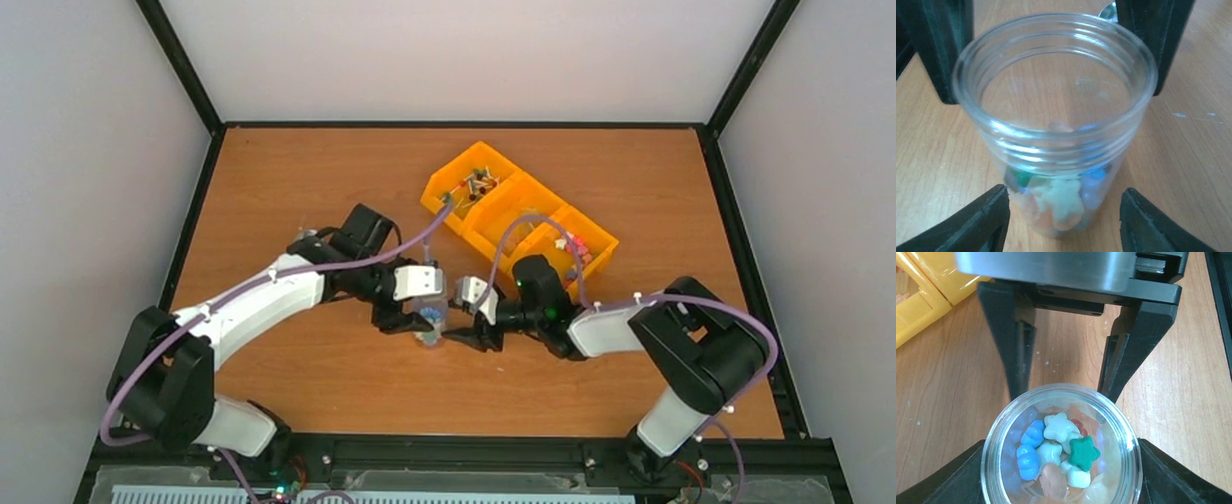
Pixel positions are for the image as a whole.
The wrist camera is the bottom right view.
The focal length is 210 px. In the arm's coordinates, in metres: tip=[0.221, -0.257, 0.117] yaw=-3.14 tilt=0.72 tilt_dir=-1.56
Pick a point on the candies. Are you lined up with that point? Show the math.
Candies: at (1083, 454)
Going straight down, the gripper lands at: (1064, 451)
Offset right in the image ≈ 0.010 m
Offset up in the image ≈ -0.001 m
Image right, in the arm's axes = (cos(yaw), sin(yaw)) = (cos(-3.14), sin(-3.14)) = (-1.000, -0.002)
Image up, in the arm's axes = (-sin(yaw), cos(yaw)) = (0.002, -1.000)
Move = offset right * image right + offset up * image up = 0.010 * (-1.000, -0.002) + (-0.001) * (0.002, -1.000) = (-0.010, 0.001) m
New position = tip + move = (0.221, -0.257) + (-0.010, 0.001) = (0.211, -0.256) m
Length of the move = sqrt((-0.010)^2 + 0.001^2) = 0.010 m
Lined up (within 0.02 m)? 0.010 < 0.02, so yes
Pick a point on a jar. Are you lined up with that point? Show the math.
Jar: at (1059, 390)
Going straight down, the gripper lands at: (1064, 451)
Offset right in the image ≈ -0.003 m
Offset up in the image ≈ 0.030 m
Image right, in the arm's axes = (cos(yaw), sin(yaw)) = (cos(-3.14), sin(-3.14)) = (-1.000, -0.002)
Image up, in the arm's axes = (-sin(yaw), cos(yaw)) = (0.002, -1.000)
Move = offset right * image right + offset up * image up = -0.003 * (-1.000, -0.002) + 0.030 * (0.002, -1.000) = (0.003, -0.030) m
New position = tip + move = (0.221, -0.257) + (0.003, -0.030) = (0.224, -0.287) m
Length of the move = sqrt(0.003^2 + (-0.030)^2) = 0.030 m
Lined up (within 0.02 m)? 0.030 >= 0.02, so no
